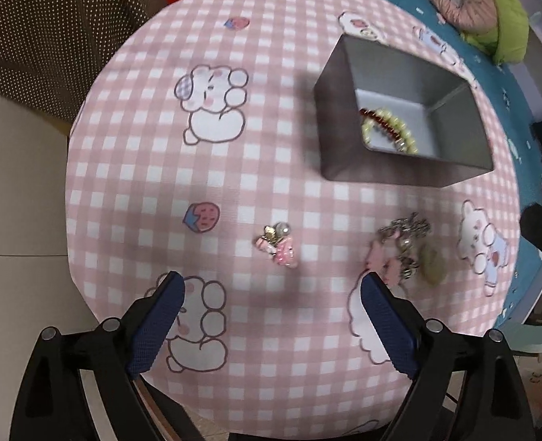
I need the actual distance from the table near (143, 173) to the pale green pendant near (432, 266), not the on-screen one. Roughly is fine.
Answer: approximately 260mm
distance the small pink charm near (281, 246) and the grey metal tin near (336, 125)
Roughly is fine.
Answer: approximately 93mm
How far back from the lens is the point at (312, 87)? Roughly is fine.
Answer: approximately 195mm
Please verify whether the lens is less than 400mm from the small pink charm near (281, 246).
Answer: yes
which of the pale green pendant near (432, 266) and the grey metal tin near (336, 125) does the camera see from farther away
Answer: the pale green pendant
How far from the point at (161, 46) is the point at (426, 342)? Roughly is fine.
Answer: approximately 288mm
